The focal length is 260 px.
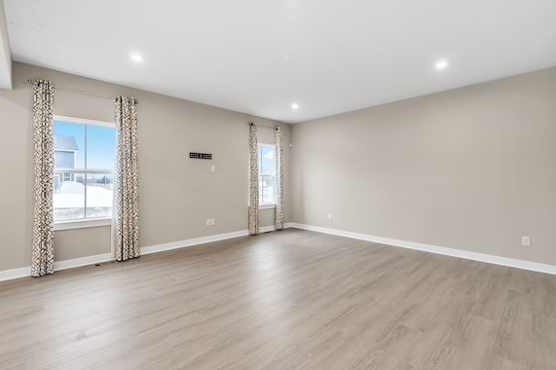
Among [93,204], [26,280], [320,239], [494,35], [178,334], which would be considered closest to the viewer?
[178,334]

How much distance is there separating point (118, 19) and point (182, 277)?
3.00 m

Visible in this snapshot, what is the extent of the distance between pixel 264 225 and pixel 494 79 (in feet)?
17.4

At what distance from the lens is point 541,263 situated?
3.57m

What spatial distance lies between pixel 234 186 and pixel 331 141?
255cm

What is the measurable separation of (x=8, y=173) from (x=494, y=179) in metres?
6.90

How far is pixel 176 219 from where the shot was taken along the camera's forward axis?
5074 millimetres

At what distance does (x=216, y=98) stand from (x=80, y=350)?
421 centimetres

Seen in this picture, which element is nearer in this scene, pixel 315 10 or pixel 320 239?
pixel 315 10

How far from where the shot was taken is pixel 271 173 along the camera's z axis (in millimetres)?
6875

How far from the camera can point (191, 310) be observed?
265 cm

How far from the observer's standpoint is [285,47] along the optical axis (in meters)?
3.04

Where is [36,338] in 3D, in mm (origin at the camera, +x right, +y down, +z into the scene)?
(-1965, 1251, 2213)

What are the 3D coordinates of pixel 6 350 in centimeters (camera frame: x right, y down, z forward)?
(-206, 125, 207)

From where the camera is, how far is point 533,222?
12.0 ft

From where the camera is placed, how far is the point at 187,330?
229 centimetres

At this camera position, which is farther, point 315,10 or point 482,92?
point 482,92

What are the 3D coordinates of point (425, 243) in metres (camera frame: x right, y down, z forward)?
(2.70, 1.08, 4.71)

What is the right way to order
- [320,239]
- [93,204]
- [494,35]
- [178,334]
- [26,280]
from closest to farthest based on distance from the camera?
[178,334]
[494,35]
[26,280]
[93,204]
[320,239]

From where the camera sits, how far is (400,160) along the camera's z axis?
16.6 ft

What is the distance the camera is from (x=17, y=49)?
318cm

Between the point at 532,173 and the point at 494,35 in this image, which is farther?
the point at 532,173

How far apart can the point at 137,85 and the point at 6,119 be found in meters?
1.70
